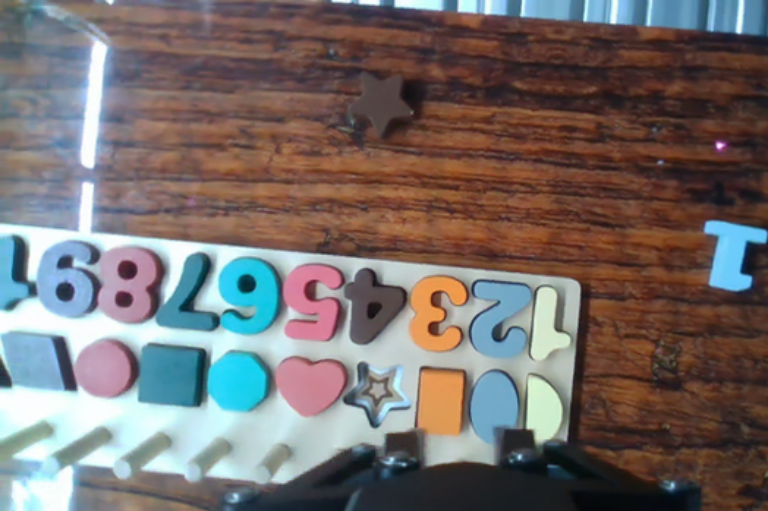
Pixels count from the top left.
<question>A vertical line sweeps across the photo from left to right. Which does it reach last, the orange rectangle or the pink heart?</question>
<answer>the orange rectangle</answer>
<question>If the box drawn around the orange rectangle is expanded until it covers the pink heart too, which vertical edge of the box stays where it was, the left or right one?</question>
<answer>right</answer>
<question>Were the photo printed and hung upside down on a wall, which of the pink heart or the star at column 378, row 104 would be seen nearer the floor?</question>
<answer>the star</answer>
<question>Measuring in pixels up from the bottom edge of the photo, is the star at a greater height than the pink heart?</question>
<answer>yes</answer>
